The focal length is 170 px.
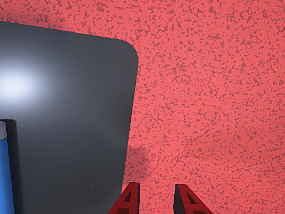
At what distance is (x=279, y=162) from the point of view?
14.6cm

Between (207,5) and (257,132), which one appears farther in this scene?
(257,132)

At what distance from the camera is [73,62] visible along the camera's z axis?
0.120 m

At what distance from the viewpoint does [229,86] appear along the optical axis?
128mm

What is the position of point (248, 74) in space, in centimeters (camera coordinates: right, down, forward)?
(8.0, -2.5, 12.6)

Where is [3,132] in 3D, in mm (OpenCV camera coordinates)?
(-105, 19, 125)

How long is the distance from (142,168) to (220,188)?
75 mm

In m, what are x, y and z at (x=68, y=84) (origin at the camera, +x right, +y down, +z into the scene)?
(-0.055, -0.017, 0.124)

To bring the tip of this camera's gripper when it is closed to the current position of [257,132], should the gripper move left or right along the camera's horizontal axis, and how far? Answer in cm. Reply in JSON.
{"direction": "right", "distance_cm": 8.8}

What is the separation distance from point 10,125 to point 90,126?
0.062m

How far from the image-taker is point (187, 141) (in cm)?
13.9

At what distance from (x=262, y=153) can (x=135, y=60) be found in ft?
0.438

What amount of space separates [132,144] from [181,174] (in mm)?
52

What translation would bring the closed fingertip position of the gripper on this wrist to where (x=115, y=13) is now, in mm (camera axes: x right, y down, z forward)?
(-27, -113, 19)

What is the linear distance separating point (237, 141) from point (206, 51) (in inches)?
3.14

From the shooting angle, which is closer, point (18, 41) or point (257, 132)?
point (18, 41)

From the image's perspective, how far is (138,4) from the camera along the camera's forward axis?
112mm

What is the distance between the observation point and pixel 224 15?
0.116m

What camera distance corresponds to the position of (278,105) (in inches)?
5.24

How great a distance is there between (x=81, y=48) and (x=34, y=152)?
0.093m

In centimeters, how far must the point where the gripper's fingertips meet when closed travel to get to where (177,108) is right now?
6.4

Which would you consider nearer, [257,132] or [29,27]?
[29,27]

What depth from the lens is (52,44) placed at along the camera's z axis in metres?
0.117

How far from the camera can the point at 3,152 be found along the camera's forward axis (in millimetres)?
128
